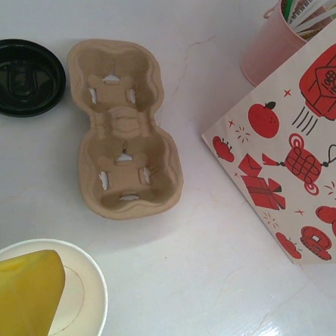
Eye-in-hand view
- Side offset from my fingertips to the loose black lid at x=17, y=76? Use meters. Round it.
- 0.22 m to the left
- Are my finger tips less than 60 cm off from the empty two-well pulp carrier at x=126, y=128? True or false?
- True
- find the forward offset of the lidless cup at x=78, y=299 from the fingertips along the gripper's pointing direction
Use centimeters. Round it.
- About 12 cm
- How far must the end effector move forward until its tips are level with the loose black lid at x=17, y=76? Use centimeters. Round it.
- About 27 cm
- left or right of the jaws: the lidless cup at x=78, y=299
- Left
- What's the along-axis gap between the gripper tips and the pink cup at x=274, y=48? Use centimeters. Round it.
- About 36 cm
